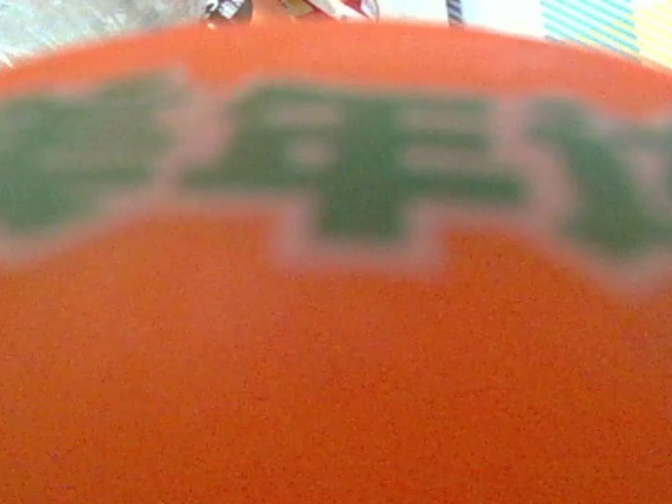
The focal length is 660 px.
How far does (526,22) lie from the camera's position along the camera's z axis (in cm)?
71.4

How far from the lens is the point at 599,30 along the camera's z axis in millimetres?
666

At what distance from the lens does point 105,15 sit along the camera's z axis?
13.56 inches

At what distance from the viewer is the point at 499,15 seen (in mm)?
733

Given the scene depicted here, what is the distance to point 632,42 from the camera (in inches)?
25.44
